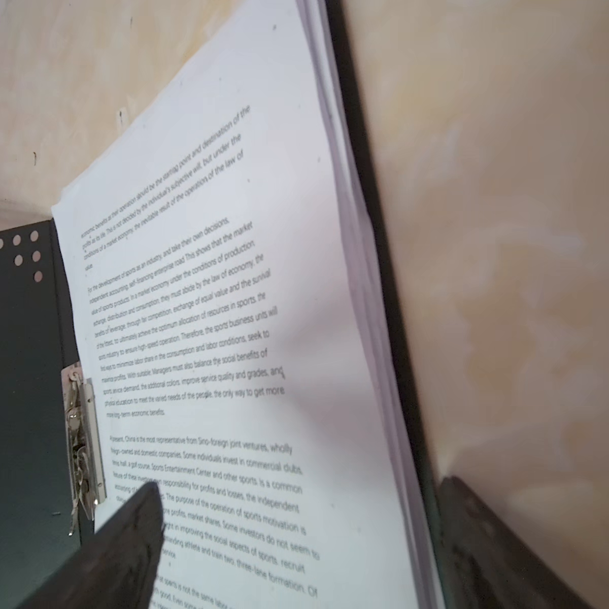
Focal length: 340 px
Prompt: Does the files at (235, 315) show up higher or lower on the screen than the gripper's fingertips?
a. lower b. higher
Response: b

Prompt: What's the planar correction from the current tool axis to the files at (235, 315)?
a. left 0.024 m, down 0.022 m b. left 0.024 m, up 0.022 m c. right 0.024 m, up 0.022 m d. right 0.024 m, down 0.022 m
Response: b

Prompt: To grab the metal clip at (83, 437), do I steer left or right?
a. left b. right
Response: a

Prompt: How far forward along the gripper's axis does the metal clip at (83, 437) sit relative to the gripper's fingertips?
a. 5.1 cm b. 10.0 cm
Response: b

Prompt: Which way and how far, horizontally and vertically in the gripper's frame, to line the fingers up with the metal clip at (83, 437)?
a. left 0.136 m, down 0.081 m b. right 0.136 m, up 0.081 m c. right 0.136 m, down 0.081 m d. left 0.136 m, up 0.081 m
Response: a

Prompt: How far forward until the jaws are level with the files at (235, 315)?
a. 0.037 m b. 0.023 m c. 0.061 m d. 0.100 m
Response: c

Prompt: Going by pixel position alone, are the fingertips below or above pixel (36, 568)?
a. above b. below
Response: a

